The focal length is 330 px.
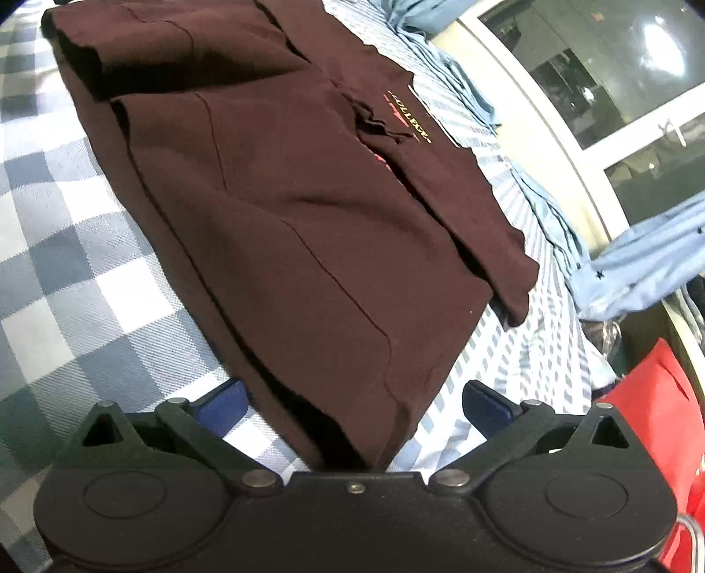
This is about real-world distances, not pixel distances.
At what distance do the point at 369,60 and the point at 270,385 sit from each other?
0.557m

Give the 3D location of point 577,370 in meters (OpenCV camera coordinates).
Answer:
(0.464, 0.140, 0.571)

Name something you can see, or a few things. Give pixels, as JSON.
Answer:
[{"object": "window", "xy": [617, 66]}, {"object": "red bag", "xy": [661, 423]}]

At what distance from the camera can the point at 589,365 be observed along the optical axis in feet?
2.142

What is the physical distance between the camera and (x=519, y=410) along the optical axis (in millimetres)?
90

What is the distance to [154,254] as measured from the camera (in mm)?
131

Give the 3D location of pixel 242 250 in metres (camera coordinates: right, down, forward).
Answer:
(-0.054, -0.025, 0.146)

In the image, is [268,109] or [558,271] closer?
[268,109]

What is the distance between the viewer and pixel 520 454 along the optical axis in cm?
6.3

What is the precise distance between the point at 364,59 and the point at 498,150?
2.481 feet

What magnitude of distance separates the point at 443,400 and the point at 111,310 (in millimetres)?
223

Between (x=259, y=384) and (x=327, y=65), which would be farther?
(x=327, y=65)

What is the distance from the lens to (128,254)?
121 millimetres

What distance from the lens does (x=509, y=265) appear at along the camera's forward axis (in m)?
0.416

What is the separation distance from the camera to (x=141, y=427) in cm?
7.3

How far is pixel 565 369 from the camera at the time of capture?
0.534 m

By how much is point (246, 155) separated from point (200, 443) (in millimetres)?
161

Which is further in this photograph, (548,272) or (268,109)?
(548,272)
